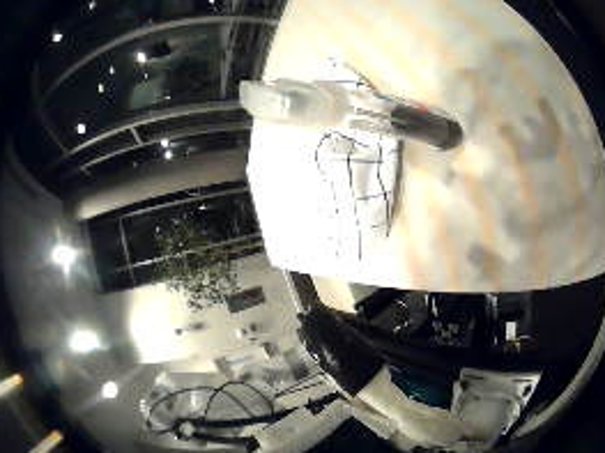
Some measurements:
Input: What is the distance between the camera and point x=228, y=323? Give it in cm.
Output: 269.2 cm.
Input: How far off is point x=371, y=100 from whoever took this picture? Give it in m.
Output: 0.097 m.
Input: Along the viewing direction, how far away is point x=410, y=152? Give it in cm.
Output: 21.9 cm.
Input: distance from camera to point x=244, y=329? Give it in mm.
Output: 2765 mm.
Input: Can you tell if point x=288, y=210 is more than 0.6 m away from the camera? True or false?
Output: True.
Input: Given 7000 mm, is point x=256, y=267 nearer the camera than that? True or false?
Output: True.
